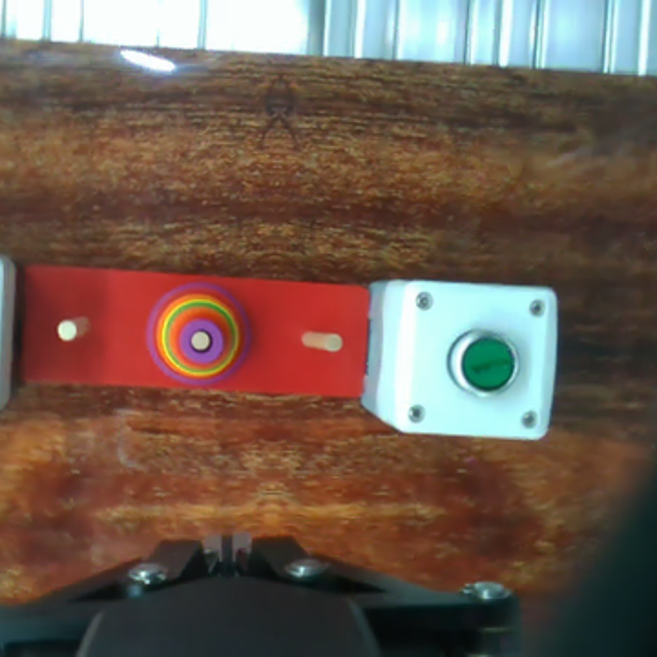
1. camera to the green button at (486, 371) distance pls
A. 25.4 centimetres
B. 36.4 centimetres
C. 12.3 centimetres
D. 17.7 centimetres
B. 36.4 centimetres
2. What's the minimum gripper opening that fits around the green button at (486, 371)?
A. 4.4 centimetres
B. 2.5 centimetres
B. 2.5 centimetres
